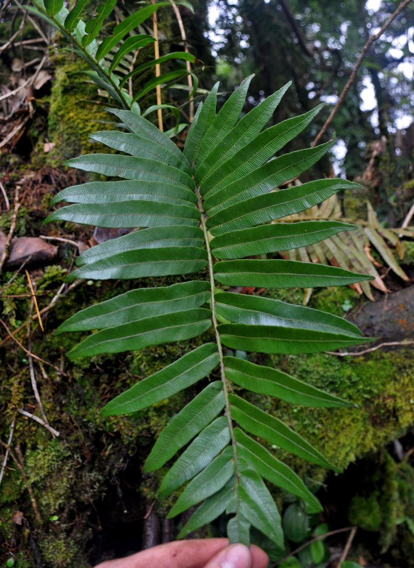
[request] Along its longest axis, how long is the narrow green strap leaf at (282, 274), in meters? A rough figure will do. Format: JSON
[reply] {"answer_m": 0.08}
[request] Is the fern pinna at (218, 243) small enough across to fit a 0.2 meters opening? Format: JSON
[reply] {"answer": true}
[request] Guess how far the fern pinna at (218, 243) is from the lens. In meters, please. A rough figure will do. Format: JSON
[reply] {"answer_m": 0.23}
